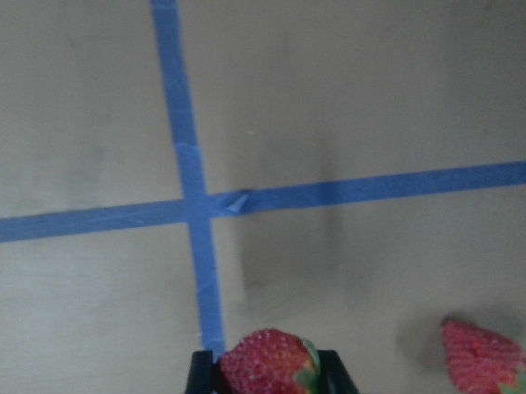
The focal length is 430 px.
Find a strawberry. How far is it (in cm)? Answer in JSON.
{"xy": [266, 378], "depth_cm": 12.9}
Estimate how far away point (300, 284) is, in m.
0.190
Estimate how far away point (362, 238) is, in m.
0.186
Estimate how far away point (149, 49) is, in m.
0.164
